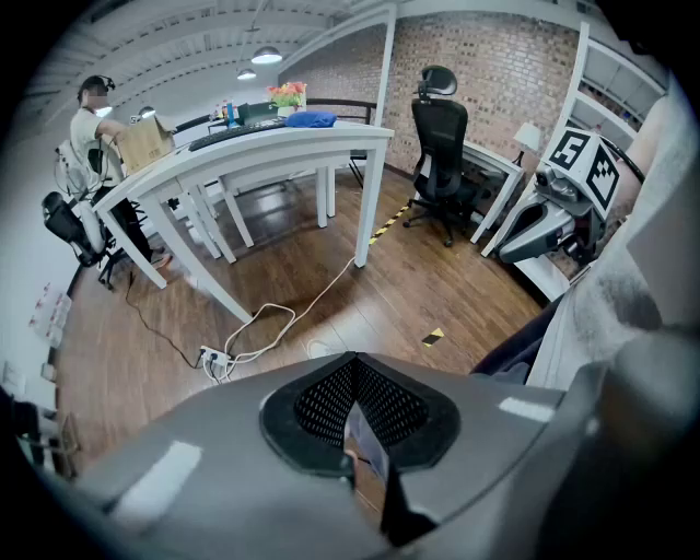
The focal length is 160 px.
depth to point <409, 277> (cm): 99.3
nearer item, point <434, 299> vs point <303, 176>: point <434, 299>
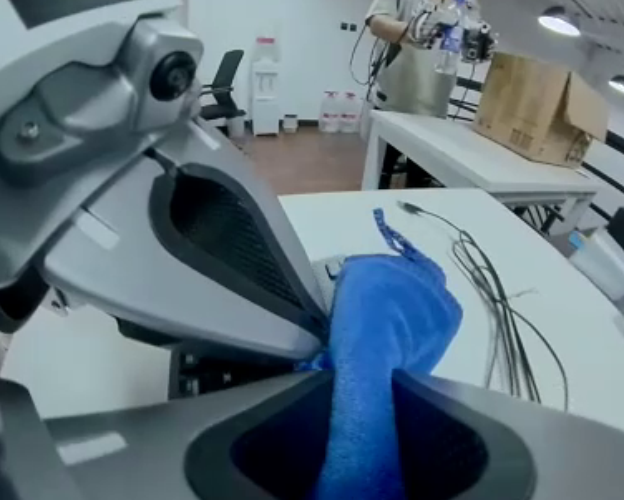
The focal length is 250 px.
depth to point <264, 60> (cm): 249.4
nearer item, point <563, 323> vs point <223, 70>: point <563, 323>
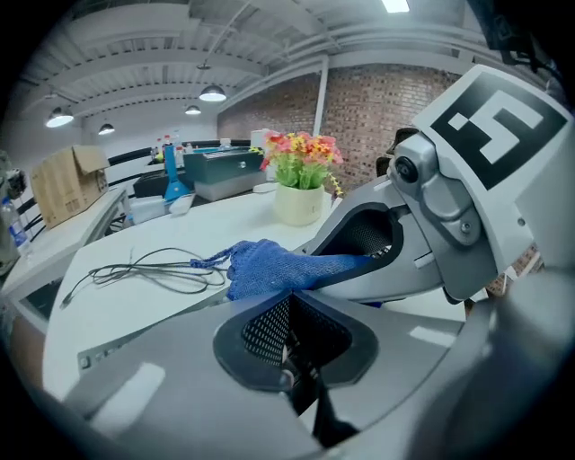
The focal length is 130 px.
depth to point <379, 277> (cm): 7.1
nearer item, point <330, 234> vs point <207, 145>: point <330, 234>
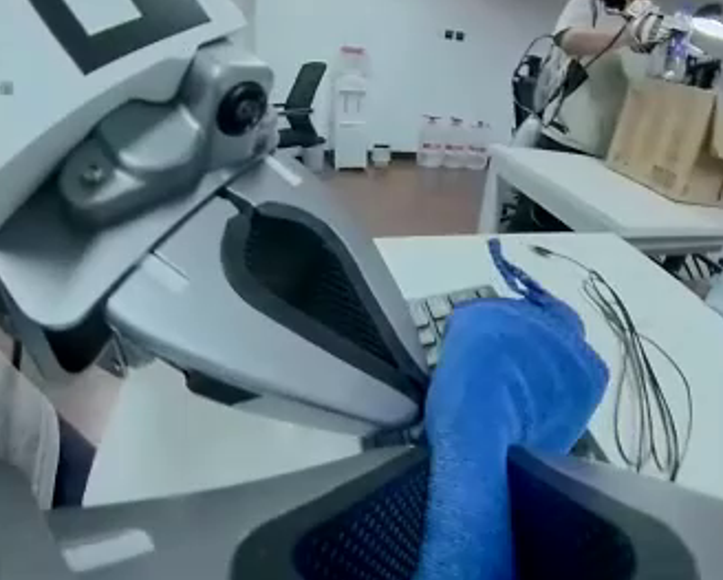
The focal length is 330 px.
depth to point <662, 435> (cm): 15.7
